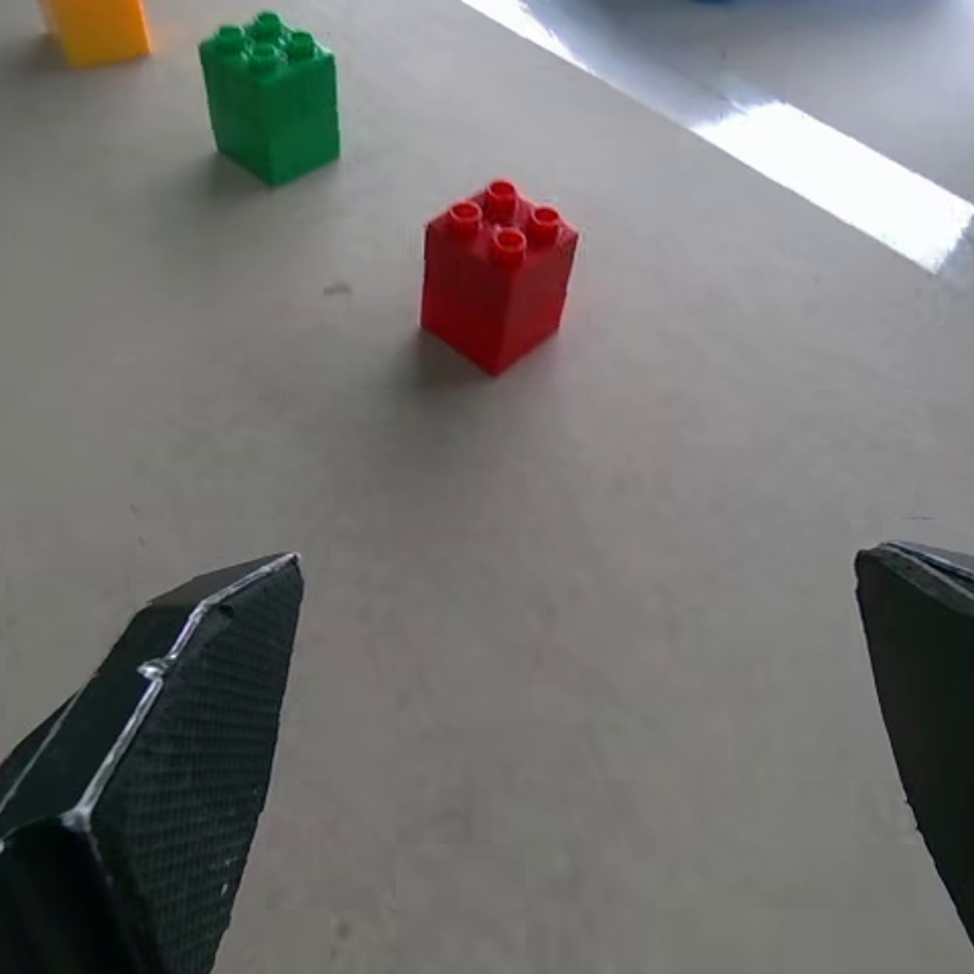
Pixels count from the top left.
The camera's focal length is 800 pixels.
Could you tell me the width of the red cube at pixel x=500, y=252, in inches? ~1.7 inches
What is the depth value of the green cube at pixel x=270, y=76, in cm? ~23.2 centimetres
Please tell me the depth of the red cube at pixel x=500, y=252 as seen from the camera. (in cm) ~19.5 centimetres
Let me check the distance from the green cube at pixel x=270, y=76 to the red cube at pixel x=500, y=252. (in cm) ~10.0 centimetres
